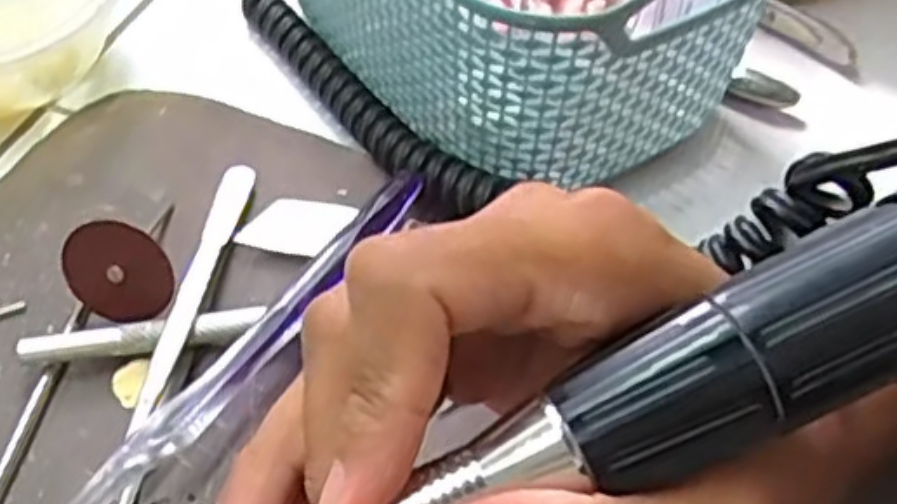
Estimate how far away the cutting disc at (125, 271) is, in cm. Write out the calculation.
Endpoints: (61, 271), (174, 271)
Real span ≈ 3.3 cm
Span in pixels = 174 - 61 = 113 px
Focal length ≈ 980 px
Distance = focal length · real span / span in pixels = 980 · 3.3 / 113 = 28.6 cm
